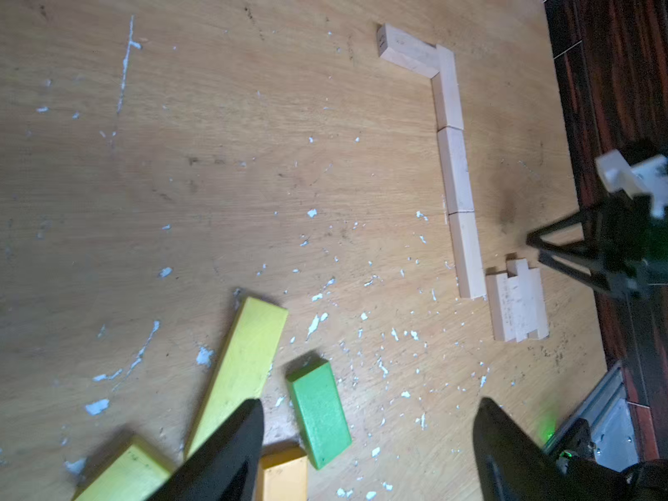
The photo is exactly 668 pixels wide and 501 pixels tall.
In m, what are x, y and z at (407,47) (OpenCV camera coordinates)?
(0.077, -0.195, 0.284)

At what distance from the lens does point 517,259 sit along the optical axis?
1.154 feet

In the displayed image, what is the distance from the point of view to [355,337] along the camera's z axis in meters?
0.233

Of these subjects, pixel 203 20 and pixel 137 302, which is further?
pixel 203 20

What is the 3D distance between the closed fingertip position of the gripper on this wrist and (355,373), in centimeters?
14.1

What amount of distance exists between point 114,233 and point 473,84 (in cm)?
41.7

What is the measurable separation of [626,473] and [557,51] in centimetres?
70.1

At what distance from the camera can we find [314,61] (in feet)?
0.798

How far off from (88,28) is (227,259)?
140 millimetres

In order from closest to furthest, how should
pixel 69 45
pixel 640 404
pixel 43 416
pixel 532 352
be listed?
pixel 43 416 < pixel 69 45 < pixel 532 352 < pixel 640 404

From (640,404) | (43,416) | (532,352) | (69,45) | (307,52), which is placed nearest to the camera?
(43,416)

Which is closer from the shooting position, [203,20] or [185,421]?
[185,421]

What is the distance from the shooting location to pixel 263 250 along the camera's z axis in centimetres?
20.5

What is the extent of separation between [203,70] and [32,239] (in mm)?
132

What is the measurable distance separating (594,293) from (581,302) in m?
0.106

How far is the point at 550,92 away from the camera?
1.623 ft

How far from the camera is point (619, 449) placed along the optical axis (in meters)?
0.461

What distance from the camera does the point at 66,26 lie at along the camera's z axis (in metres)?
0.168

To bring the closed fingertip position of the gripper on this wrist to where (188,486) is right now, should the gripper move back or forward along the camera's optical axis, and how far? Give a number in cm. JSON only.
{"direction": "back", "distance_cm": 3.1}

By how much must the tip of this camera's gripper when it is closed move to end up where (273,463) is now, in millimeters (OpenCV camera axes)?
(-47, 76, 88)

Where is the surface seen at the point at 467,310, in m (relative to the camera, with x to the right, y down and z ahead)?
(0.153, 0.064, 0.305)

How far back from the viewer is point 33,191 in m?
0.155

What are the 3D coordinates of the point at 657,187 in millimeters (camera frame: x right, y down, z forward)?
(309, -57, 238)

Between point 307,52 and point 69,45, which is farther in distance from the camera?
point 307,52

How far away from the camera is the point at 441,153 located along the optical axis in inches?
12.08

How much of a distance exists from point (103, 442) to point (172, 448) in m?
0.032

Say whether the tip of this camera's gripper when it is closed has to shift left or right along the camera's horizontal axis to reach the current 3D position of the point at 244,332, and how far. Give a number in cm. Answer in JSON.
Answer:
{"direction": "left", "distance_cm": 6.4}
